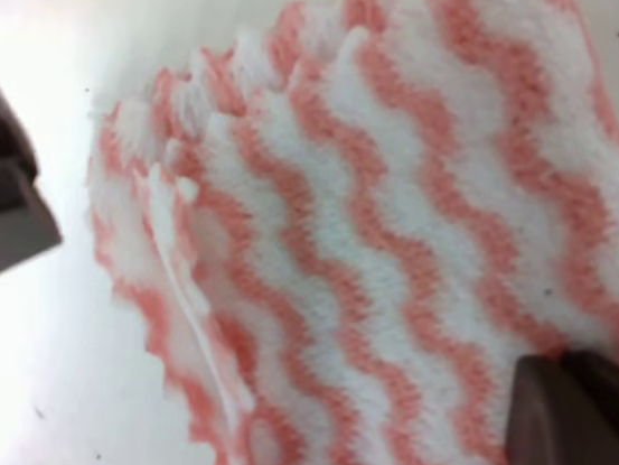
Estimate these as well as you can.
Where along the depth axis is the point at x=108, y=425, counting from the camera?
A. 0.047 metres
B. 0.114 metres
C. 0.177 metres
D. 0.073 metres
C
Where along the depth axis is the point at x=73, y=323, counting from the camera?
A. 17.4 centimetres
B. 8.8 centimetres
A
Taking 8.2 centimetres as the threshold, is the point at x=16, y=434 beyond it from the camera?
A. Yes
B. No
A
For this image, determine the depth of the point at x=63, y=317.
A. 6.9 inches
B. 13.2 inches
A
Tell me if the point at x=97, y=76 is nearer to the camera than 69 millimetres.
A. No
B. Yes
A
